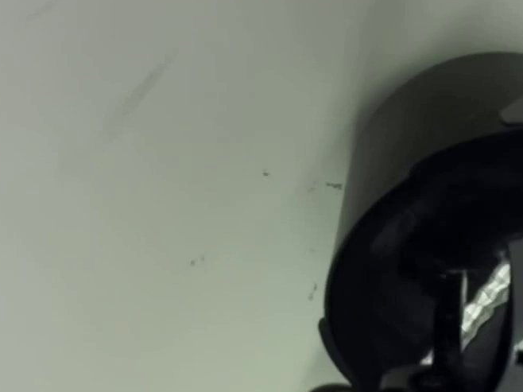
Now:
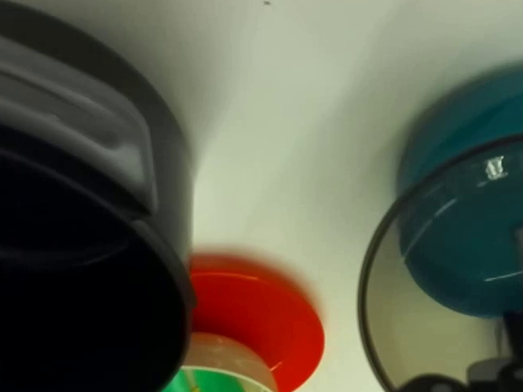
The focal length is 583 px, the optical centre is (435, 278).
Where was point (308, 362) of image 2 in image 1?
out of view
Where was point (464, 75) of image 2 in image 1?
out of view
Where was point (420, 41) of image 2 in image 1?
out of view
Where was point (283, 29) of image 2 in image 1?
out of view
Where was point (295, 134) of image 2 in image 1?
out of view
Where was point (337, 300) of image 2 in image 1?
out of view
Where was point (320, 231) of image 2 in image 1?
out of view
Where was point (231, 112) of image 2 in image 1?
out of view
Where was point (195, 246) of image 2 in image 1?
out of view
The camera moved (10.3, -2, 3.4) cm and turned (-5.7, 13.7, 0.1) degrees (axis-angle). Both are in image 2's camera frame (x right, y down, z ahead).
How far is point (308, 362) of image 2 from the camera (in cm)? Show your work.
Same point in image 1: out of view, so can't triangulate
Depth by eye ≈ 28.4 cm
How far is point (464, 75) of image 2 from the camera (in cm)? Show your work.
Same point in image 1: out of view, so can't triangulate
Depth by eye ≈ 21.5 cm
